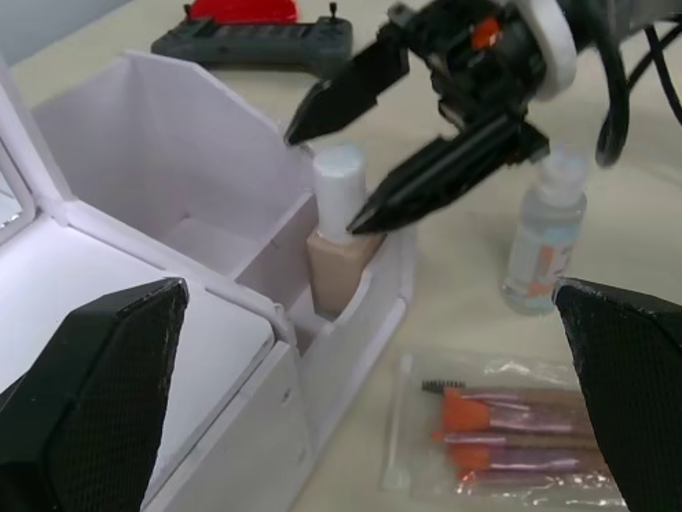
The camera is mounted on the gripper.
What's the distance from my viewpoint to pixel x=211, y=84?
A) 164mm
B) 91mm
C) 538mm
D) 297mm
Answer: D
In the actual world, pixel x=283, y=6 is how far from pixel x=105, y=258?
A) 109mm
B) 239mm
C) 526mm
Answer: C
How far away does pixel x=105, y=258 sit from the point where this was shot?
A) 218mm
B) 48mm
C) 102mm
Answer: A
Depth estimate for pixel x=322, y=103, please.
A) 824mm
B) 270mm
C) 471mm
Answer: B
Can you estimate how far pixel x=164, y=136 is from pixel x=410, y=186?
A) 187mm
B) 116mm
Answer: A
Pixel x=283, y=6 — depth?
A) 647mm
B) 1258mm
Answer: A
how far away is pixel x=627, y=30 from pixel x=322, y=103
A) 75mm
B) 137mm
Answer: B
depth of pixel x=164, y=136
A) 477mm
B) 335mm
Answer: B
